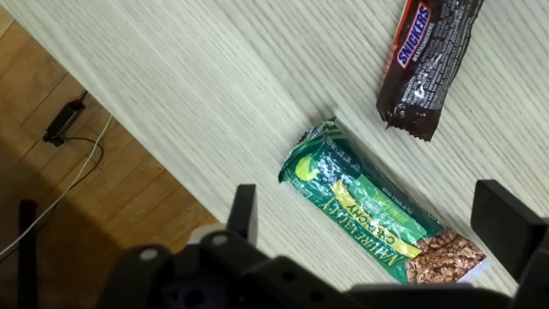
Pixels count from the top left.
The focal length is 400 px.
**Question:** Depth estimate for the brown chocolate bar at (431,53), please. I need it in centimeters.
**Answer:** Approx. 19 cm

**Question:** Depth-wise, which is further back, the surface at (464,188) or the surface at (63,155)?
**Answer:** The surface at (63,155)

**Question:** Please compute the straight-line distance between the brown chocolate bar at (431,53) and the green granola bar at (374,209). I need it in centimeters.
**Answer:** Approx. 9 cm

